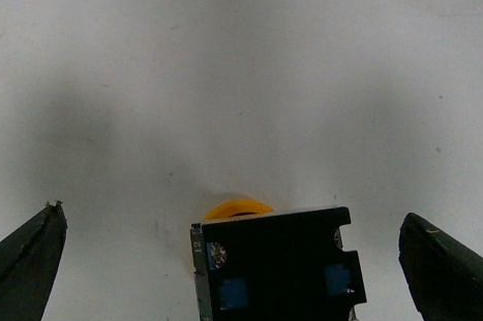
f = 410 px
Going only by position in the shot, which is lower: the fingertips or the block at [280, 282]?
The block at [280, 282]
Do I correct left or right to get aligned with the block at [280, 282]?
Right
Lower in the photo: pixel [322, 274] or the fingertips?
Pixel [322, 274]
